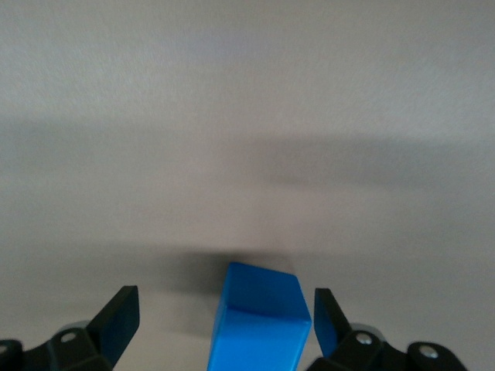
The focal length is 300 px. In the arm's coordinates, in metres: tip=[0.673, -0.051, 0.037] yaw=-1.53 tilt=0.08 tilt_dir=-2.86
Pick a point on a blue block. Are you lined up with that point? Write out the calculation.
Blue block: pixel (258, 320)
Going straight down, the gripper lands at: (229, 292)
Gap right in the image ≈ 0.016 m
Gap up in the image ≈ -0.011 m
Image right, in the arm's axes = (cos(yaw), sin(yaw)) = (cos(-1.53), sin(-1.53)) = (0.041, -0.999)
Image up, in the arm's axes = (-sin(yaw), cos(yaw)) = (0.999, 0.041)
Move = gap right × image right + gap up × image up = 0.016 × (0.041, -0.999) + (-0.011) × (0.999, 0.041) = (-0.010, -0.016) m
Target = tip + move = (0.673, -0.051) + (-0.010, -0.016) = (0.663, -0.067) m
Length of the move = √((-0.010)² + (-0.016)²) = 0.019 m
Lined up (within 0.02 m)? 0.019 < 0.02, so yes
